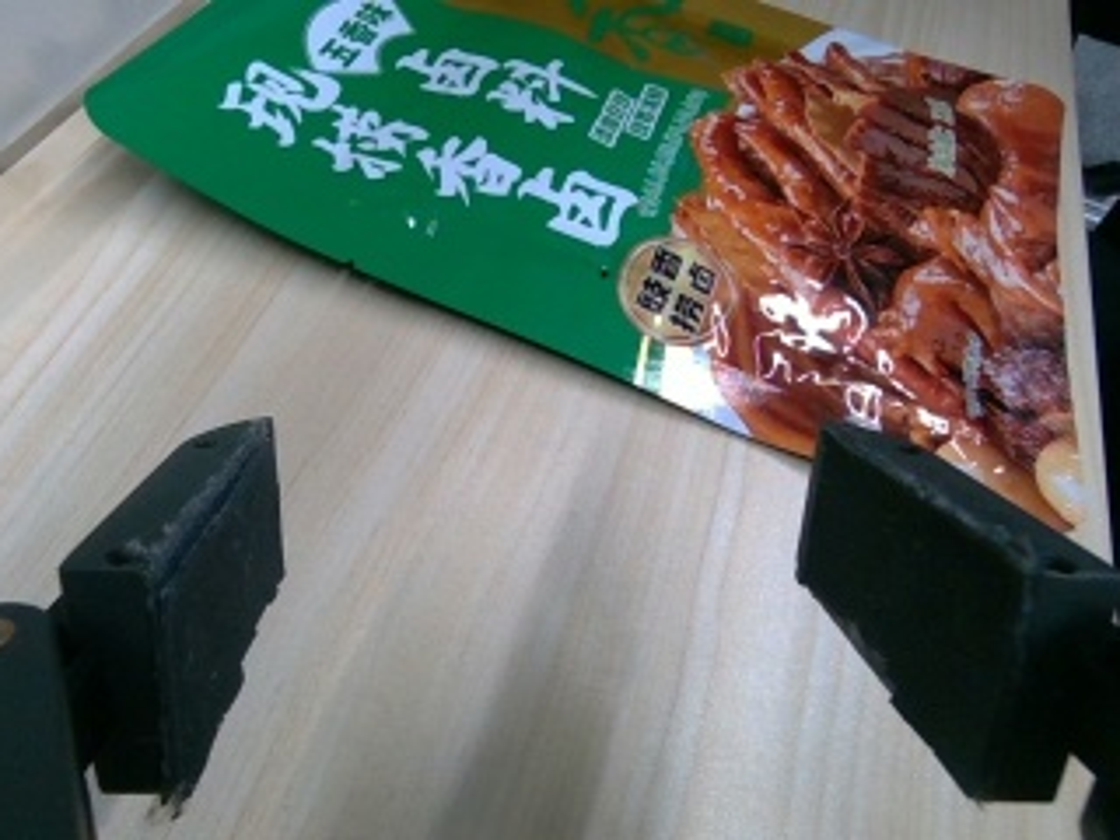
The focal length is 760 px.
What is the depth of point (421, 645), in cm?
13.5
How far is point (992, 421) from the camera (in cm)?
16.4
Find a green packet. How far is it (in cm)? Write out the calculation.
Pixel: (726, 197)
Edges: (155, 44), (1062, 312)
Size in pixels = sqrt((1062 - 155)^2 + (312 - 44)^2) = 946 px
Actual size ≈ 23.2 cm
Distance from the camera = focal length * actual size / size in pixels = 760 * 23.2 / 946 = 18.6 cm
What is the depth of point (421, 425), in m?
0.158
